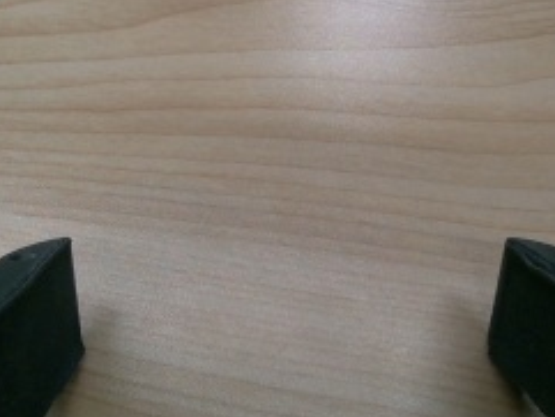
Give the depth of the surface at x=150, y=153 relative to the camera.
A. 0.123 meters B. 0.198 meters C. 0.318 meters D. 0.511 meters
A
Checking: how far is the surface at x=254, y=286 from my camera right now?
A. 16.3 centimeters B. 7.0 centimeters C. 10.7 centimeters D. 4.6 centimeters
C
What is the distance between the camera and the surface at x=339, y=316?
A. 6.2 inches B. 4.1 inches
B
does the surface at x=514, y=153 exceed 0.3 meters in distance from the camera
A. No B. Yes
A
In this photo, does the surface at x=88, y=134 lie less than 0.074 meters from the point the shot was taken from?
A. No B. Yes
A
